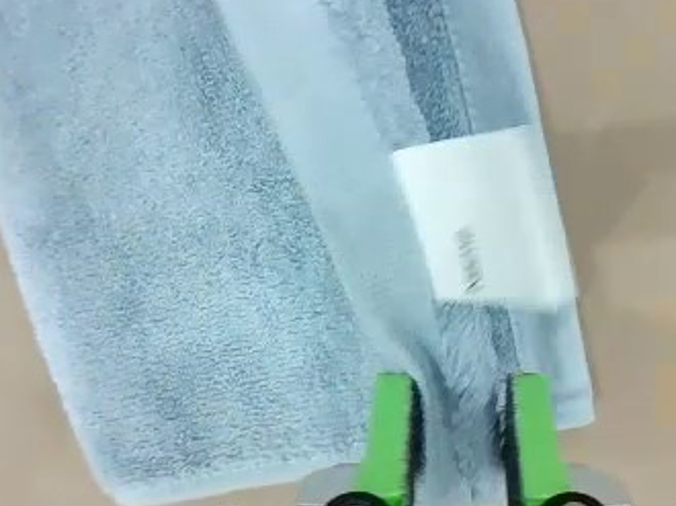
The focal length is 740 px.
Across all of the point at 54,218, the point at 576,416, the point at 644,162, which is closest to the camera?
the point at 644,162

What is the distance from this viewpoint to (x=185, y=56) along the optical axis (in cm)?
19.9

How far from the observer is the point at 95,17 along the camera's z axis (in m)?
0.204

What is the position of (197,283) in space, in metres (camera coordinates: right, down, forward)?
(-0.042, 0.009, 0.218)

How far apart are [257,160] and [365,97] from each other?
3.9 centimetres

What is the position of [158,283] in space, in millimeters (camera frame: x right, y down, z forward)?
(-55, 10, 222)

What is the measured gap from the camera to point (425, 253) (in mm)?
179

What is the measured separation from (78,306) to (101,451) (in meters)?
0.055

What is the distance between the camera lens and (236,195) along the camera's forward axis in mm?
206

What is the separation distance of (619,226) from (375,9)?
83 millimetres

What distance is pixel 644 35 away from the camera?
0.165 meters

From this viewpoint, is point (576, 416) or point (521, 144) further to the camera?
point (576, 416)

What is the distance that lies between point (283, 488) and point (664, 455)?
0.119 m

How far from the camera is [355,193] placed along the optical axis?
7.22 inches

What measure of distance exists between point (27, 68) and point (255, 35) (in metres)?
0.084

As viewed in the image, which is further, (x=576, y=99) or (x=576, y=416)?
(x=576, y=416)

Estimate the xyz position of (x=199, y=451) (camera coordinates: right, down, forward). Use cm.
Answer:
(-4.7, 6.5, 23.7)

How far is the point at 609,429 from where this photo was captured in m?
0.197

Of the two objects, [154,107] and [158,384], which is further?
[158,384]

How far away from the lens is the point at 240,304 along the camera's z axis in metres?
0.215

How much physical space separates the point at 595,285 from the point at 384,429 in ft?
0.279

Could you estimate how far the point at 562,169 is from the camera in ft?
0.593

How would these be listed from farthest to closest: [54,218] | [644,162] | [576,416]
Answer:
[54,218]
[576,416]
[644,162]
